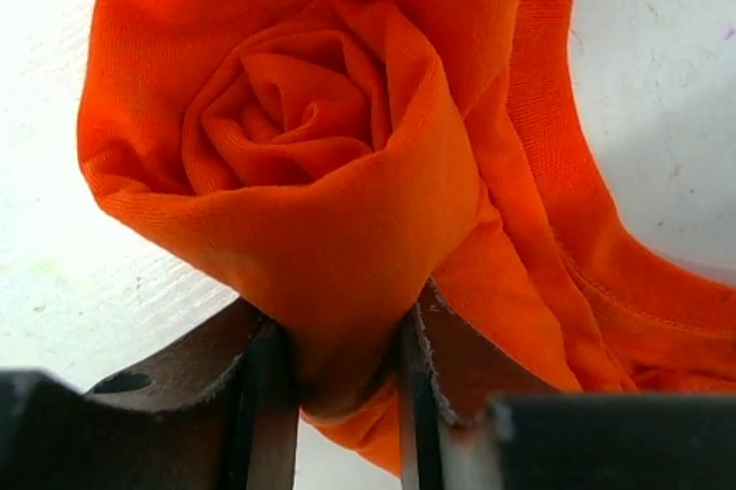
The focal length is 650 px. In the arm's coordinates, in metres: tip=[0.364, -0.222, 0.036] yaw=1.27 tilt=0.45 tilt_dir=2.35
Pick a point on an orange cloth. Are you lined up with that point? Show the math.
Orange cloth: pixel (329, 112)
Where the gripper would land: (354, 266)
Offset right in the image ≈ -0.006 m
Offset up in the image ≈ 0.038 m
Image right, in the arm's axes = (cos(yaw), sin(yaw)) = (cos(1.27), sin(1.27)) = (0.296, 0.955)
Image up, in the arm's axes = (-sin(yaw), cos(yaw)) = (-0.955, 0.296)
Move = offset right × image right + offset up × image up = -0.006 × (0.296, 0.955) + 0.038 × (-0.955, 0.296) = (-0.038, 0.006) m
New position = tip + move = (0.364, -0.222) + (-0.038, 0.006) = (0.326, -0.216) m
Length of the move = √((-0.038)² + 0.006²) = 0.038 m
Lined up (within 0.02 m)? 0.038 ≥ 0.02, so no
